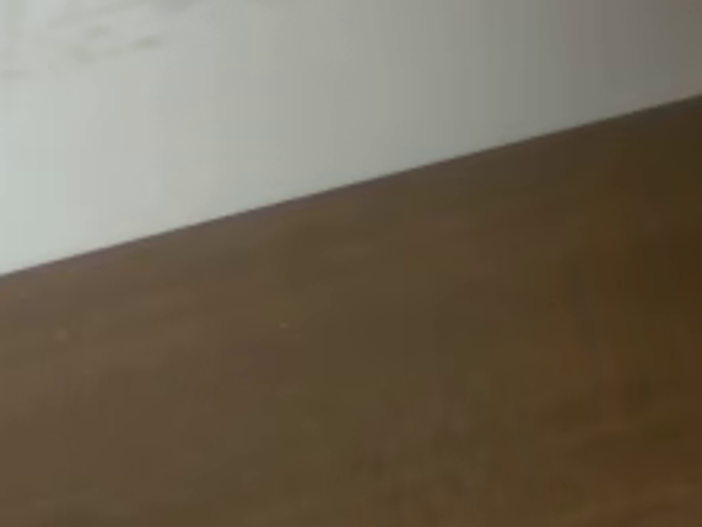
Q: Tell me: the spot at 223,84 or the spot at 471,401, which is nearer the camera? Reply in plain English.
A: Should be the spot at 471,401.
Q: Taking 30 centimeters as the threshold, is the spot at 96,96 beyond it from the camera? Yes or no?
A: Yes
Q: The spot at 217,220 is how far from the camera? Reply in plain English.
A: The depth is 63.8 centimeters.
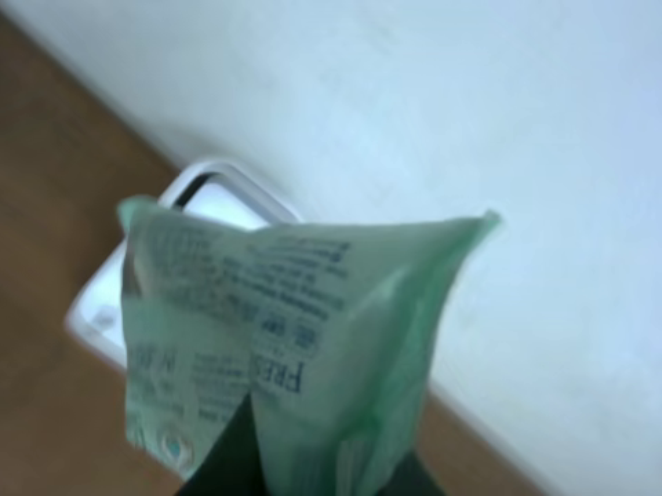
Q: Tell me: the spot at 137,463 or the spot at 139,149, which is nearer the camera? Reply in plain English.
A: Should be the spot at 137,463.
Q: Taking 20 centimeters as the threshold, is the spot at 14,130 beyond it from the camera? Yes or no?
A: Yes
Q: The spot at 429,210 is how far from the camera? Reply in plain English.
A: The depth is 28.1 centimeters.
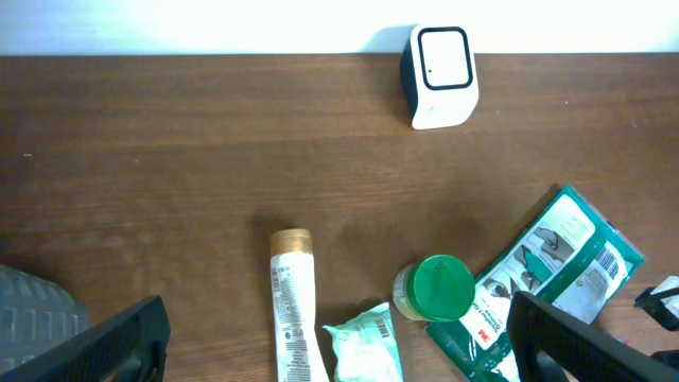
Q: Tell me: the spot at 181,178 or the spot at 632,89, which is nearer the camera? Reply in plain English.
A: Should be the spot at 181,178.
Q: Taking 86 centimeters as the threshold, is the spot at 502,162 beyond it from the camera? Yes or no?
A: No
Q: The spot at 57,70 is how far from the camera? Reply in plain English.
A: The depth is 47.1 centimeters.
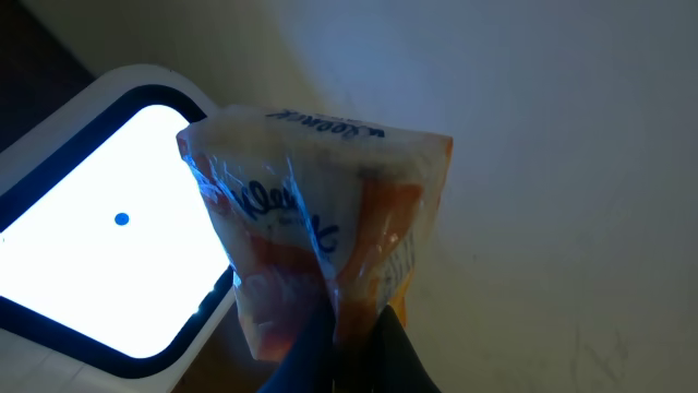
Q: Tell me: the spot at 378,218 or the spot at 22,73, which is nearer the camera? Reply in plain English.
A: Should be the spot at 378,218.
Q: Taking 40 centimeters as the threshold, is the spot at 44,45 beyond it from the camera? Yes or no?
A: No
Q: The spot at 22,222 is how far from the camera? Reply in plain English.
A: The depth is 9.9 centimeters.
